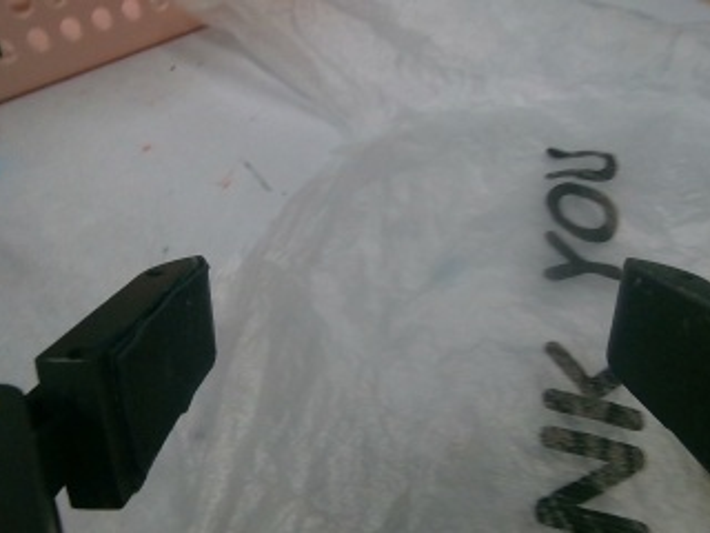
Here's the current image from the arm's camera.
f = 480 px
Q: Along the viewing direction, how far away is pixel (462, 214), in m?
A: 0.178
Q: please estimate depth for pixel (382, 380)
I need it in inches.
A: 5.6
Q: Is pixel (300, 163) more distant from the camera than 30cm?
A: no
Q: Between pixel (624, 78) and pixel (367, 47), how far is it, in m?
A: 0.127
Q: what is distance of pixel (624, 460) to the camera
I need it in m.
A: 0.124
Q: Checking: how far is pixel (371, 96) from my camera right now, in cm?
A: 22.4
